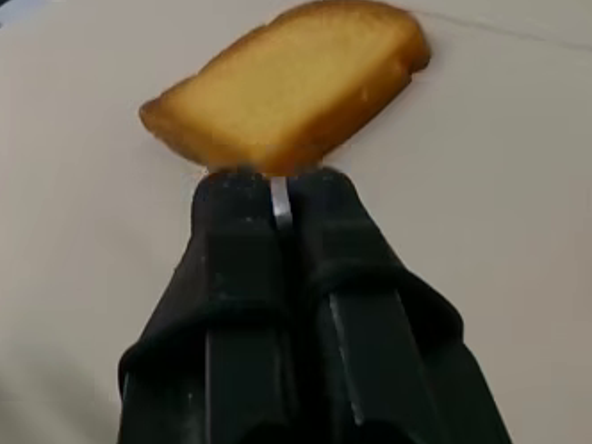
Which sits in front relative to the camera, the spot at pixel <9, 427> or the spot at pixel <501, 43>?
=> The spot at pixel <9, 427>
What depth does the camera see the spot at pixel <311, 81> at (centimeters)?
=> 34.6 cm
What's the camera's distance to the spot at pixel <475, 77> (centimeters)?
=> 34.2 cm
